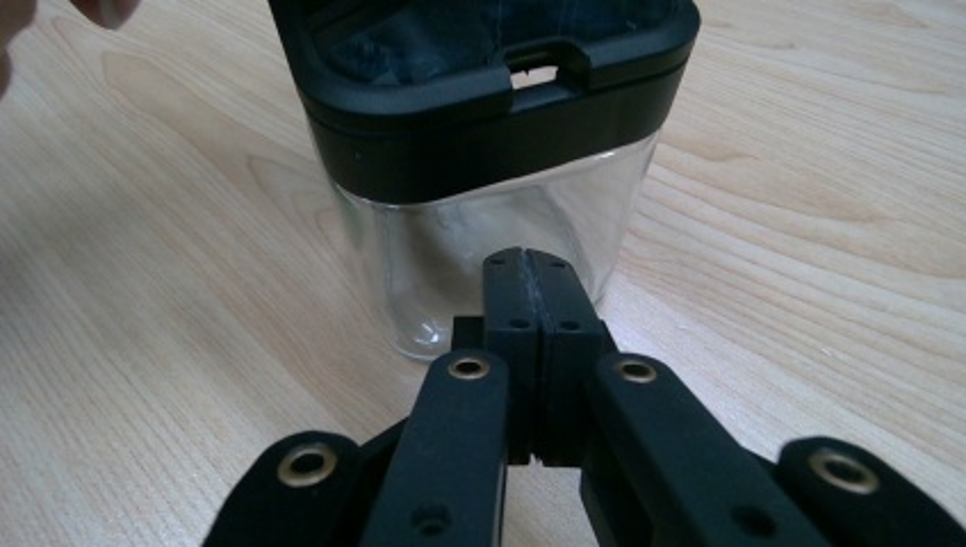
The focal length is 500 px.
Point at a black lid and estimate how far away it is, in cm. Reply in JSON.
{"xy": [427, 128], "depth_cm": 7.5}
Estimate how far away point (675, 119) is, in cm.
20.7
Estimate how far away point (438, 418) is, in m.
0.064
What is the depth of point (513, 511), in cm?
11.9
